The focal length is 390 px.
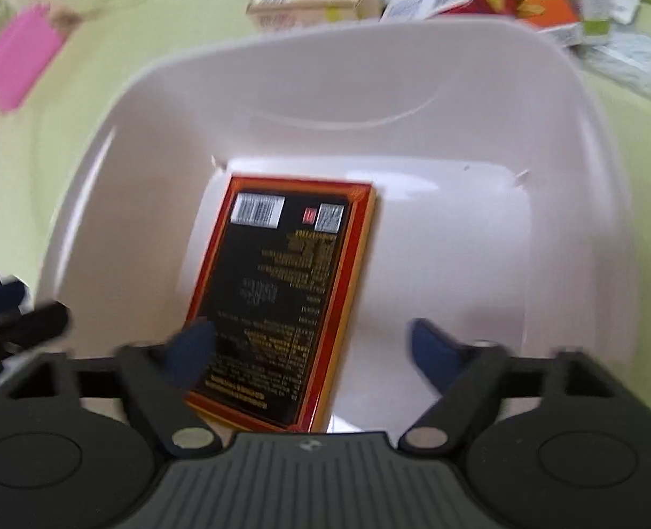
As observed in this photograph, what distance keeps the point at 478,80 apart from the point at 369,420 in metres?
0.20

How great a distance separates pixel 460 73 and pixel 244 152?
16.7cm

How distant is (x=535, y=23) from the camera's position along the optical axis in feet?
0.70

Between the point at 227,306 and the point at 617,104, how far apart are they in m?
0.33

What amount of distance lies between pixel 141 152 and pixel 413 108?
0.18 m

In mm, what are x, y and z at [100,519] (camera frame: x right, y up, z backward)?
(-26, -32, -35)

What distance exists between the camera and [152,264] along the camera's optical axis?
261mm

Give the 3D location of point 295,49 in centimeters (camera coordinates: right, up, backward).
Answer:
(-1.4, 10.7, -17.7)

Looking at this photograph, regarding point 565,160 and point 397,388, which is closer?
point 565,160

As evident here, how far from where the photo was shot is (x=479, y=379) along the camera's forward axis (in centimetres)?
7.8

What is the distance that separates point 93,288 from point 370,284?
0.575 feet

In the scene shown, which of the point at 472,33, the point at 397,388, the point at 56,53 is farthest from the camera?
the point at 56,53

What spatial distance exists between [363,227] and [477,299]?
83 mm

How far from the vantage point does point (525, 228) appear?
0.22 m

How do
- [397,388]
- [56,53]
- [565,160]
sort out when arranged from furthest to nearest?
[56,53], [397,388], [565,160]

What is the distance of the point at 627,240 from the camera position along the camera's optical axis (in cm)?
11.1

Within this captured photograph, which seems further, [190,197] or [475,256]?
[190,197]

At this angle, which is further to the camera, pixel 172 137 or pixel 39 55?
pixel 39 55

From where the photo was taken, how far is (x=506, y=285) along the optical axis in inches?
8.65

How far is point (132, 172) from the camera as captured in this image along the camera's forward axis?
23.5 cm

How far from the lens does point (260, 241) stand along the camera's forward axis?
0.27 meters

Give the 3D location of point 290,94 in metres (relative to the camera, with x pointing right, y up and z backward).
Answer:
(-0.020, 0.098, -0.212)

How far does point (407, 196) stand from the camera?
0.25 m
